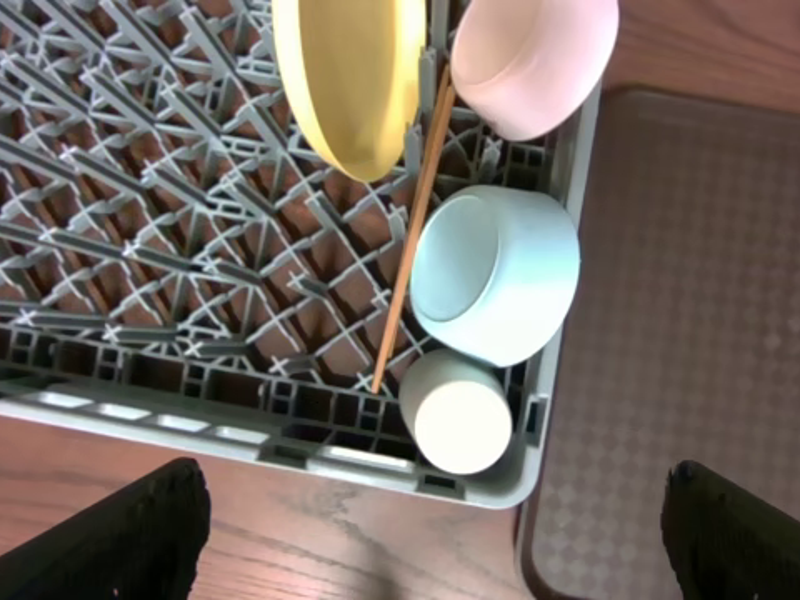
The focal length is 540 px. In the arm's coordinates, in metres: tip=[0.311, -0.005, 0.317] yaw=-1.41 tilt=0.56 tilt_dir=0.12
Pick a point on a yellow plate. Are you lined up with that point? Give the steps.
Yellow plate: at (350, 75)
Where the gripper would land: (417, 398)
Gap right in the picture ≈ -0.046 m
Gap up in the picture ≈ 0.208 m
Picture right, in the arm's axes = (cos(yaw), sin(yaw)) = (cos(-1.41), sin(-1.41)) = (0.160, -0.987)
Picture up, in the arm's axes = (-sin(yaw), cos(yaw)) = (0.987, 0.160)
Move = gap right * picture right + gap up * picture up = -0.046 * (0.160, -0.987) + 0.208 * (0.987, 0.160) = (0.198, 0.079) m
Goal = tip + move = (0.311, -0.005) + (0.198, 0.079) = (0.509, 0.074) m
Length of the move = sqrt(0.198^2 + 0.079^2) = 0.213 m
Lined up (within 0.02 m)? 0.213 >= 0.02, so no
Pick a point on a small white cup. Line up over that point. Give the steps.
Small white cup: at (459, 422)
Where the gripper would land: (417, 398)
Gap right in the picture ≈ 0.024 m
Gap up in the picture ≈ -0.012 m
Picture right, in the arm's axes = (cos(yaw), sin(yaw)) = (cos(-1.41), sin(-1.41)) = (0.160, -0.987)
Picture up, in the arm's axes = (-sin(yaw), cos(yaw)) = (0.987, 0.160)
Move = gap right * picture right + gap up * picture up = 0.024 * (0.160, -0.987) + (-0.012) * (0.987, 0.160) = (-0.008, -0.026) m
Goal = tip + move = (0.311, -0.005) + (-0.008, -0.026) = (0.303, -0.031) m
Length of the move = sqrt((-0.008)^2 + (-0.026)^2) = 0.027 m
Lined up already (within 0.02 m)? 0.027 >= 0.02, so no
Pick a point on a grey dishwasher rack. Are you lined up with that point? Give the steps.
Grey dishwasher rack: at (90, 250)
Where the gripper would land: (417, 398)
Gap right in the picture ≈ -0.249 m
Gap up in the picture ≈ 0.103 m
Picture right, in the arm's axes = (cos(yaw), sin(yaw)) = (cos(-1.41), sin(-1.41)) = (0.160, -0.987)
Picture up, in the arm's axes = (-sin(yaw), cos(yaw)) = (0.987, 0.160)
Move = gap right * picture right + gap up * picture up = -0.249 * (0.160, -0.987) + 0.103 * (0.987, 0.160) = (0.062, 0.262) m
Goal = tip + move = (0.311, -0.005) + (0.062, 0.262) = (0.373, 0.257) m
Length of the move = sqrt(0.062^2 + 0.262^2) = 0.269 m
Lined up (within 0.02 m)? 0.269 >= 0.02, so no
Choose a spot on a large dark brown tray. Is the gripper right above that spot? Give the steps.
Large dark brown tray: at (742, 334)
Where the gripper would land: (417, 398)
Gap right in the picture ≈ 0.256 m
Gap up in the picture ≈ 0.046 m
Picture right, in the arm's axes = (cos(yaw), sin(yaw)) = (cos(-1.41), sin(-1.41)) = (0.160, -0.987)
Picture up, in the arm's axes = (-sin(yaw), cos(yaw)) = (0.987, 0.160)
Move = gap right * picture right + gap up * picture up = 0.256 * (0.160, -0.987) + 0.046 * (0.987, 0.160) = (0.086, -0.245) m
Goal = tip + move = (0.311, -0.005) + (0.086, -0.245) = (0.397, -0.250) m
Length of the move = sqrt(0.086^2 + (-0.245)^2) = 0.260 m
Lined up (within 0.02 m)? 0.260 >= 0.02, so no
